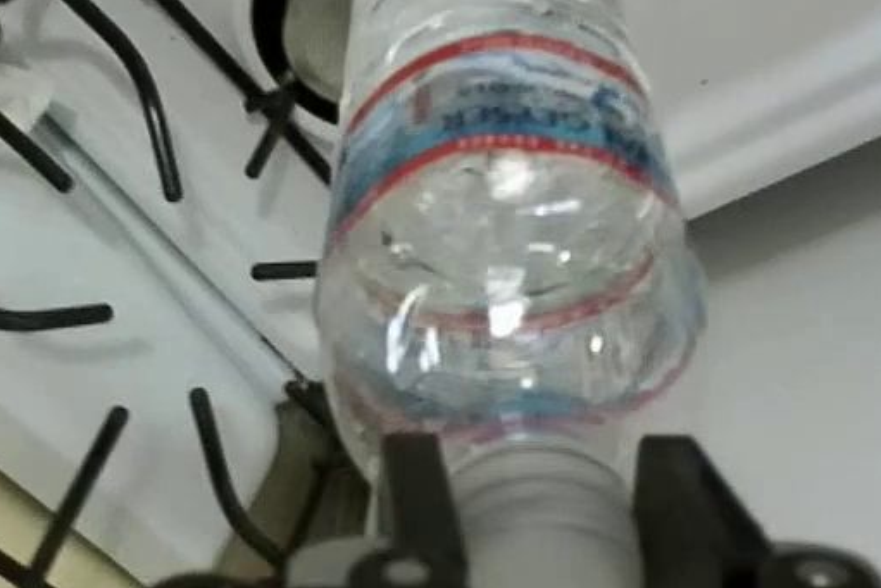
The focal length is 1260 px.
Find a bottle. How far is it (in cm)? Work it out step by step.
Position in the image: (506, 273)
Opposite edges: (328, 231), (701, 279)
Size in the image = sqrt((701 - 328)^2 + (279 - 231)^2) = 376 px
Real size ≈ 6.0 cm
Distance from the camera = focal length * real size / size in the image = 1260 * 6.0 / 376 = 20.1 cm
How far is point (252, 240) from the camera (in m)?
0.577
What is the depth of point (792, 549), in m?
0.133
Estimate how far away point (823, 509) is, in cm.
47.4
